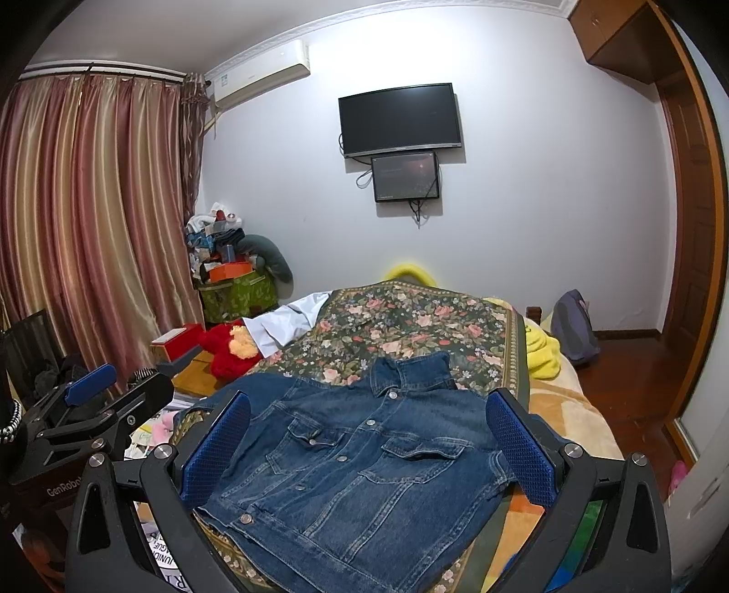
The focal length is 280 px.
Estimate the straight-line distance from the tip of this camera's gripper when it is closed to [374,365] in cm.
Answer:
54.1

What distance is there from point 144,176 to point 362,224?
1681mm

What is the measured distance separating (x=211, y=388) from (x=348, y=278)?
1.330 meters

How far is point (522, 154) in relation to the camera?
4.402ft

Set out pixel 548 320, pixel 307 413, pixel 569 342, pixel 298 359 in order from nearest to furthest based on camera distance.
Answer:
pixel 307 413 → pixel 298 359 → pixel 569 342 → pixel 548 320

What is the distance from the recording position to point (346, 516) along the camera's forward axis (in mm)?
261

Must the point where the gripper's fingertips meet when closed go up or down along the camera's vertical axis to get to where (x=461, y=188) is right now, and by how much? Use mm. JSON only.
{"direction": "up", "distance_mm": 767}

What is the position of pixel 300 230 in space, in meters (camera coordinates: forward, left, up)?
(1.942, 0.486, 0.559)

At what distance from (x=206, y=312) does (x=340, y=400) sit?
1.686m

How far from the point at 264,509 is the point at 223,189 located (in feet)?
7.829

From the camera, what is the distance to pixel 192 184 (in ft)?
6.124

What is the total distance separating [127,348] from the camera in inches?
50.94

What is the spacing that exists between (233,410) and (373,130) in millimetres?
1807

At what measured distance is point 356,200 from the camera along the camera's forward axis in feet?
5.773

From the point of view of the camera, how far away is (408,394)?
581 millimetres

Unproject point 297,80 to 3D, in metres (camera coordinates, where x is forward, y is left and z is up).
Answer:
(1.530, 0.517, 1.691)

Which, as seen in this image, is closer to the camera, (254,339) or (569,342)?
(254,339)

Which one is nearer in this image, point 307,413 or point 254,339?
point 307,413

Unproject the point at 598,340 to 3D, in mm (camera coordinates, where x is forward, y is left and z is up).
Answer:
(1515, -1693, -245)

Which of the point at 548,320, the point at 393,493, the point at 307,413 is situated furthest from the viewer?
the point at 548,320

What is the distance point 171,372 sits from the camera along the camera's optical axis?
1.059 metres

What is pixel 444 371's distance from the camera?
570 mm

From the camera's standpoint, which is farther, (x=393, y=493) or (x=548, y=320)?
(x=548, y=320)

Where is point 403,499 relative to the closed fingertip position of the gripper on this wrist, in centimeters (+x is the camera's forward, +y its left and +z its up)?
(14.1, -4.1, -18.7)

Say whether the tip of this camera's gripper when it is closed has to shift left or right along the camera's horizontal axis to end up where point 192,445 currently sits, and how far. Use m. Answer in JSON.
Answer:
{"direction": "left", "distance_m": 0.060}

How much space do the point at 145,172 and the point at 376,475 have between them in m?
2.268

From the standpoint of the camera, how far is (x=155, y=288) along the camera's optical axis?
5.162 ft
